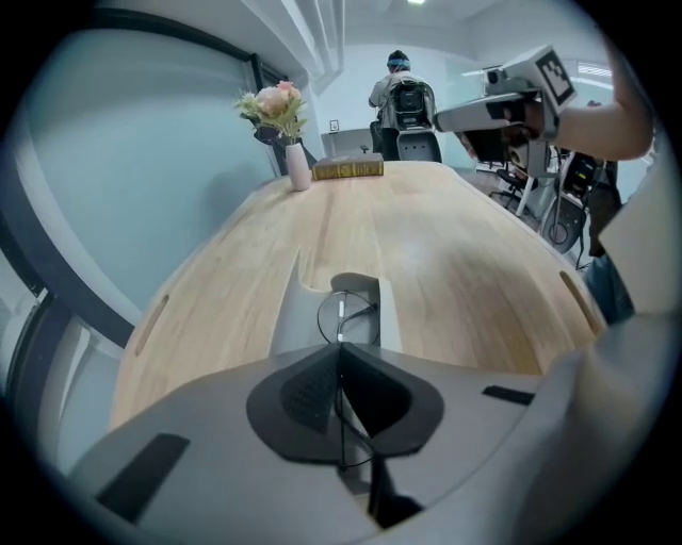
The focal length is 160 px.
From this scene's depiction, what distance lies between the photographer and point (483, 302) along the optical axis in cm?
13.1

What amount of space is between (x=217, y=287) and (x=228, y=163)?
1.000m

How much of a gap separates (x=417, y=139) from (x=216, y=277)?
4.687 feet

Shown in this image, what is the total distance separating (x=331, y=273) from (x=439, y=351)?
0.137 m

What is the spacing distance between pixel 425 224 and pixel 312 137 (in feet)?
7.828

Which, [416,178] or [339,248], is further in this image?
[416,178]

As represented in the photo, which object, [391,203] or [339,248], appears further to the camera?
[391,203]

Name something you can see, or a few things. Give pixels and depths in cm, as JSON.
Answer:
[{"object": "case", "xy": [315, 304], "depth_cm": 16.1}]

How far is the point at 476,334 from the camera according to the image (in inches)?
4.41

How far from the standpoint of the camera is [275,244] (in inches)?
9.90

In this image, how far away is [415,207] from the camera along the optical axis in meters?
0.279

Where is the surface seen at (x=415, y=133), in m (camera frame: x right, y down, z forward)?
(0.552, -0.985, 0.901)

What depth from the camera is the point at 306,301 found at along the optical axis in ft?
0.539

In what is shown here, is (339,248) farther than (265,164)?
No

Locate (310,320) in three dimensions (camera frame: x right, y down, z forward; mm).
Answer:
(-28, 51, 149)

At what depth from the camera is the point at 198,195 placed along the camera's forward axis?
0.582 m

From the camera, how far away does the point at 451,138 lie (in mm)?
2344

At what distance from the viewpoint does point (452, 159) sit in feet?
8.538
